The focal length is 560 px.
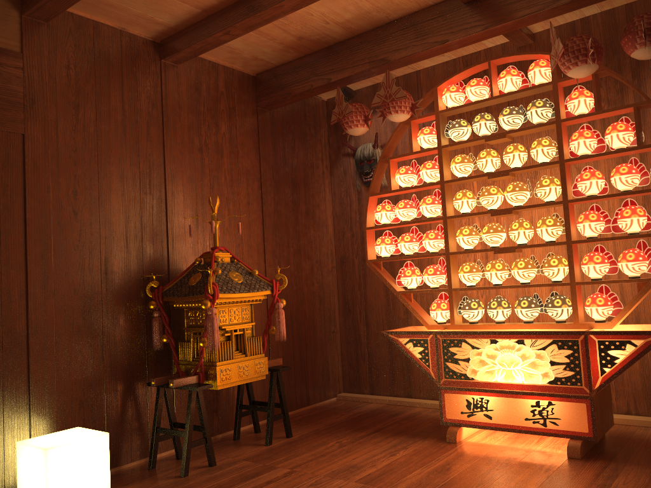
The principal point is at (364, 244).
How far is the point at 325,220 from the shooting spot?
185 inches

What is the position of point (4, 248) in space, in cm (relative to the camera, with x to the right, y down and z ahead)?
(-174, 2, 272)

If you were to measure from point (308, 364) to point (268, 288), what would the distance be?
1230 mm

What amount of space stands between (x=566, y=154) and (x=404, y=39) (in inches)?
47.1

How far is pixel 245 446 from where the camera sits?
3.37 metres

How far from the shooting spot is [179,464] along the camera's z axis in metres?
3.09

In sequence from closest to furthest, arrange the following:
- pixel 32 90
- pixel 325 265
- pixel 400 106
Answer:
1. pixel 32 90
2. pixel 400 106
3. pixel 325 265

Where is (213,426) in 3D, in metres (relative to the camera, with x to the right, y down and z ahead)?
(-0.97, 1.17, 3.60)

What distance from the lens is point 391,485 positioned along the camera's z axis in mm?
2569

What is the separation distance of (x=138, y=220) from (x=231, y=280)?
68cm

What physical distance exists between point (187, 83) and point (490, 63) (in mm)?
1939

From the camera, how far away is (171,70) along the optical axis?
3584 mm

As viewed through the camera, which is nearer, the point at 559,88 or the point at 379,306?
the point at 559,88

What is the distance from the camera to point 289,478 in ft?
9.05

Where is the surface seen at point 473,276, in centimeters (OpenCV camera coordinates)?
(64, 19, 333)

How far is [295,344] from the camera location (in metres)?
4.27

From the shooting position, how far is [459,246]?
13.4ft

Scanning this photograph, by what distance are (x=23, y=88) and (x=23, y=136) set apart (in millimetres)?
249

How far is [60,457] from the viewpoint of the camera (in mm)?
2417

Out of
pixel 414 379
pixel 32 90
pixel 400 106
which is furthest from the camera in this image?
pixel 414 379

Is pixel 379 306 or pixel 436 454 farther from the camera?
pixel 379 306

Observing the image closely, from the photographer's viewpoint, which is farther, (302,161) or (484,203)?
(302,161)

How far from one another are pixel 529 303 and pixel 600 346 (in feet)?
1.52
